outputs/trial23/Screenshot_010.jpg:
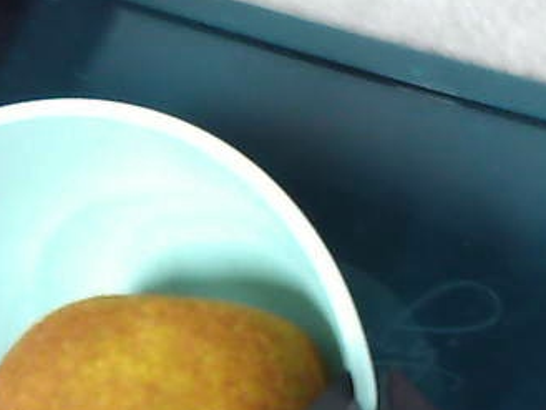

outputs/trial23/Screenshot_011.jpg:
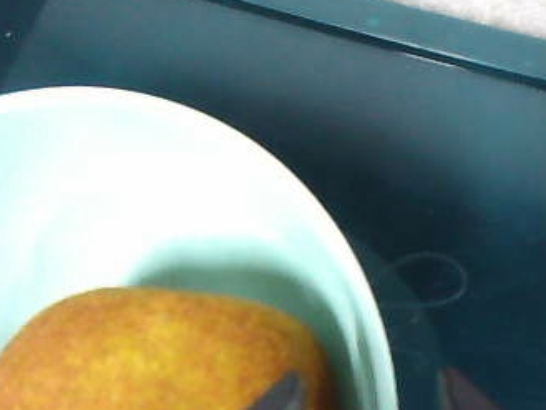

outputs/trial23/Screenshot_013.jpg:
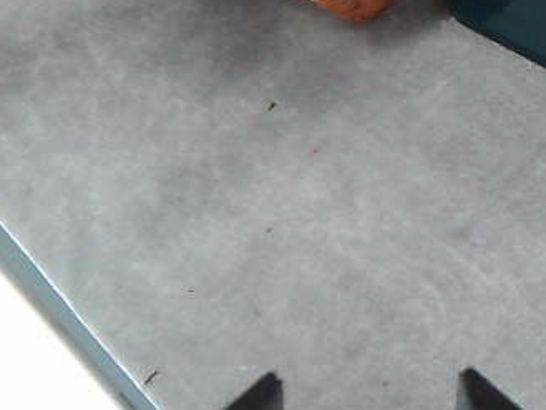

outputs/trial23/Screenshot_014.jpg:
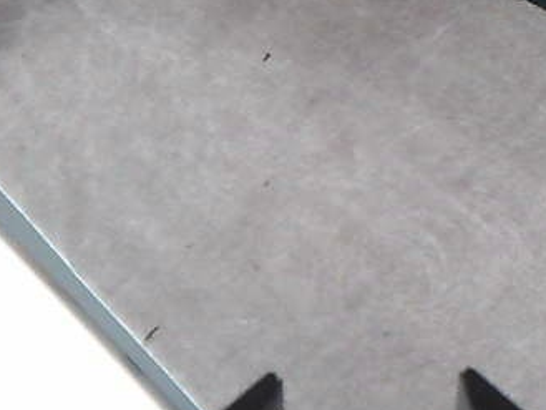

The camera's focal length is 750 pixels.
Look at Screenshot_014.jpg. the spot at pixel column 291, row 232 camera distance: 35.8 cm
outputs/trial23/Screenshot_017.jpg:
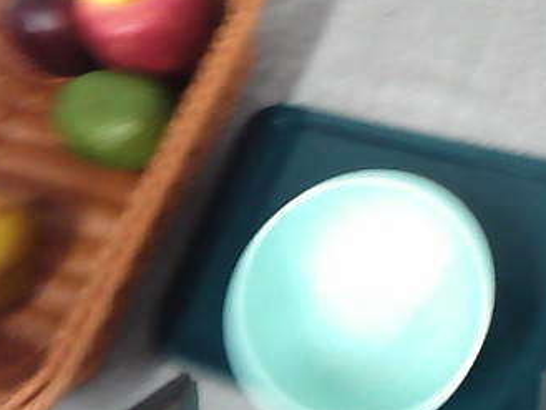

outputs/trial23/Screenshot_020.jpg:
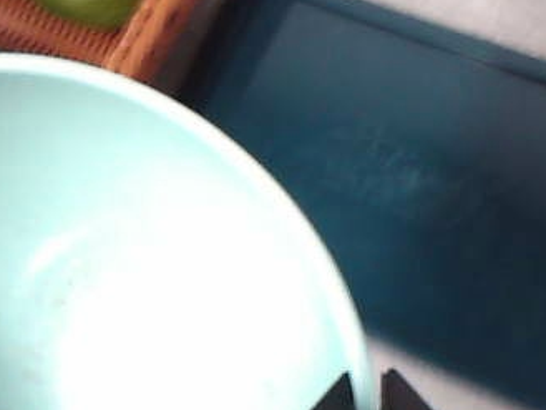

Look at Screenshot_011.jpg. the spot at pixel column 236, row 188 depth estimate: 14.4 cm
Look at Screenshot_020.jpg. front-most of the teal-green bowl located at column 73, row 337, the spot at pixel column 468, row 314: The teal-green bowl located at column 73, row 337
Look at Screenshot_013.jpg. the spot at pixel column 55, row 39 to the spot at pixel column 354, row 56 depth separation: 10.3 cm
